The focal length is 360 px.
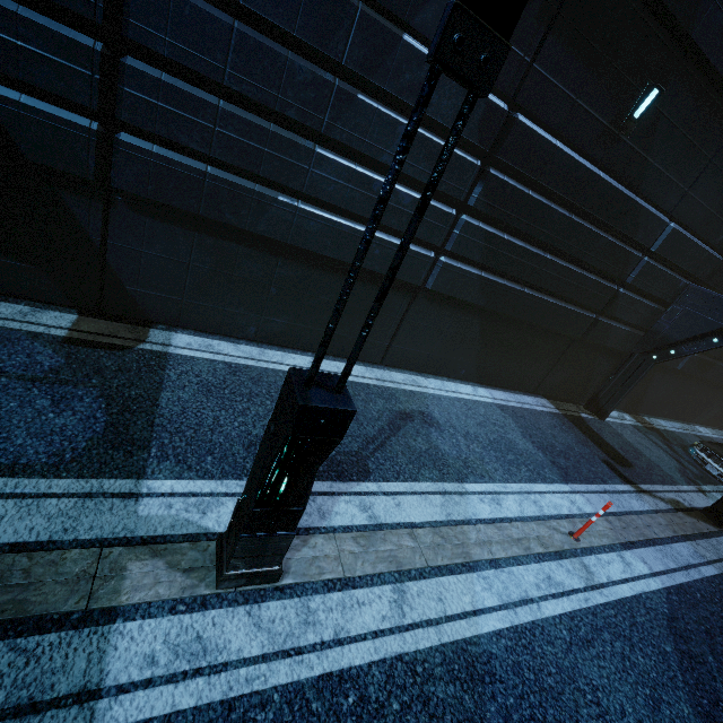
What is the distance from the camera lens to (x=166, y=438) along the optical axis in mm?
4930

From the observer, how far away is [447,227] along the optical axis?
7477 mm

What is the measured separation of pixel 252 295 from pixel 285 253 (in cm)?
108

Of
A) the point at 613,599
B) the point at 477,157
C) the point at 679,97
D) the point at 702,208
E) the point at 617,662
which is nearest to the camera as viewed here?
the point at 617,662

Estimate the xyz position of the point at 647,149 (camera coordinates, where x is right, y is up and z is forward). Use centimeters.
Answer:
(643, 476, 812)

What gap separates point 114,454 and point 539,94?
9.11m

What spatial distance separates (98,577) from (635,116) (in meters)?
11.5

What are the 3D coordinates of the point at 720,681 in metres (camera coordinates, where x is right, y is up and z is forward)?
(5.14, -4.59, 5.18)

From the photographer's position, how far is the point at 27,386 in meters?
4.75

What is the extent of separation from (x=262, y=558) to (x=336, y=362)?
538 cm

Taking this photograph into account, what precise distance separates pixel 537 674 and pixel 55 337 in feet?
26.6

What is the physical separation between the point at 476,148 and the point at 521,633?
7.77 m

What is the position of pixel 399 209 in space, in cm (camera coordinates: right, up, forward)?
(73, 292, 695)

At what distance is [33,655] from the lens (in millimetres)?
2803

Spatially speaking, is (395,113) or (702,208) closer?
(395,113)

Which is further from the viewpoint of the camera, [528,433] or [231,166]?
[528,433]

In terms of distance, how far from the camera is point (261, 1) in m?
4.80

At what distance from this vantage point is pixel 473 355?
33.4 feet

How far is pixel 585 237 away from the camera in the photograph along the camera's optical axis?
873cm

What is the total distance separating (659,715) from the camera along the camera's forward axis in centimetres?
439

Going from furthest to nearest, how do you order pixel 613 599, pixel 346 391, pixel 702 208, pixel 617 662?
pixel 702 208
pixel 613 599
pixel 617 662
pixel 346 391

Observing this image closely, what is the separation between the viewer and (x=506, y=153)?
274 inches

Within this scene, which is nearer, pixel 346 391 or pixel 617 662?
pixel 346 391
